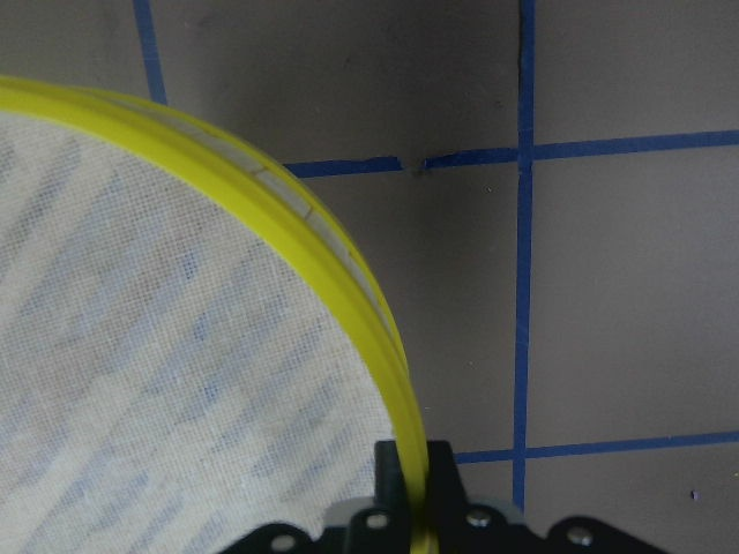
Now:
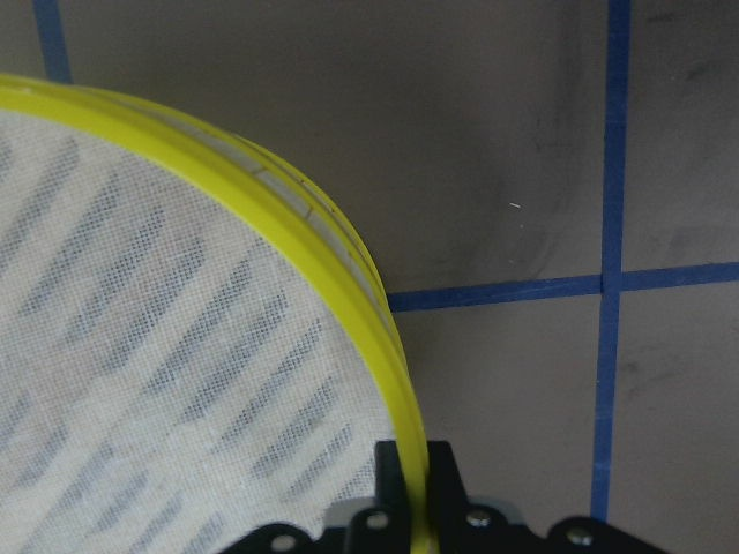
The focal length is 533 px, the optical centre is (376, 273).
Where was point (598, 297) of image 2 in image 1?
hidden
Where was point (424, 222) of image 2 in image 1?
hidden
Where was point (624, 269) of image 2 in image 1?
hidden
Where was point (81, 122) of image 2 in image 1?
moved
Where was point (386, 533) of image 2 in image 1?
on the gripper
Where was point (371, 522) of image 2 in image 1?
on the gripper
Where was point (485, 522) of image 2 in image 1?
on the gripper
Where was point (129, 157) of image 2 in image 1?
moved
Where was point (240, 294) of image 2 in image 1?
moved
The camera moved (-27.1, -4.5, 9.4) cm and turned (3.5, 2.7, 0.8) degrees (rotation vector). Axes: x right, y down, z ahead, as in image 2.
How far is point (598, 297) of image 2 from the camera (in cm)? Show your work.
Same point in image 1: hidden, so can't triangulate
Depth ≈ 26.5 cm
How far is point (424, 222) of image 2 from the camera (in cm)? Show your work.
Same point in image 1: hidden, so can't triangulate
Depth ≈ 25.0 cm
